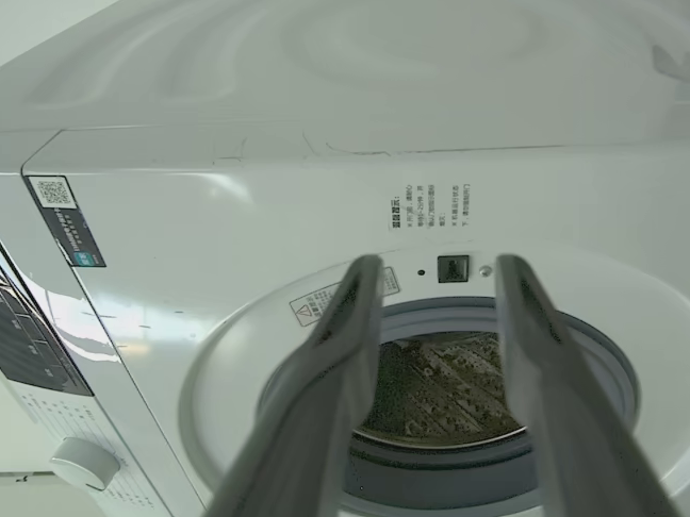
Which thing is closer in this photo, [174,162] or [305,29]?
[174,162]

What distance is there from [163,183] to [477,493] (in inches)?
19.03

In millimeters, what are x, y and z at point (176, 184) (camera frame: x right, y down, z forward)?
(-94, -42, 313)

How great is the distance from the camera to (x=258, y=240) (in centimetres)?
33.4

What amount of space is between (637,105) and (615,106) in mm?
14

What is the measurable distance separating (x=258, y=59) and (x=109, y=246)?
0.651 feet

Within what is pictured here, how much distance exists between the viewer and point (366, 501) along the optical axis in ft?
1.875

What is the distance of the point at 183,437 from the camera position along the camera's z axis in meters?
0.479

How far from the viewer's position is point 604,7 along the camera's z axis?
1.749 ft

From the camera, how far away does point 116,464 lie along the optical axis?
51.6 cm

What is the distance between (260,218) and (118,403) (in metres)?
0.229

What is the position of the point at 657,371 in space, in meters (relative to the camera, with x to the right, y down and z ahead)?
(0.267, 0.099, 0.415)

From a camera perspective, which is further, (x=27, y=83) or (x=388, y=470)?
(x=388, y=470)

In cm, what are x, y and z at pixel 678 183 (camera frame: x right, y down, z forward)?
(19.7, -4.5, 28.1)

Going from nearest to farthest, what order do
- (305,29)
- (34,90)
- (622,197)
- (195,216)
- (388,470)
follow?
(622,197)
(195,216)
(34,90)
(305,29)
(388,470)

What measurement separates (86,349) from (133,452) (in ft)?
0.446

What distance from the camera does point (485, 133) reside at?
0.299 m

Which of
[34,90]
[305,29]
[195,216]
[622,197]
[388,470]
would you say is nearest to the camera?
[622,197]

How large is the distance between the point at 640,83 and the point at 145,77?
1.205 feet

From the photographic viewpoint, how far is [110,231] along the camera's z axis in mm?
339

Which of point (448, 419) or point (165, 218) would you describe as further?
point (448, 419)

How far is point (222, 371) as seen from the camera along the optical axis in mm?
439

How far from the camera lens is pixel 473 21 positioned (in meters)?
0.507
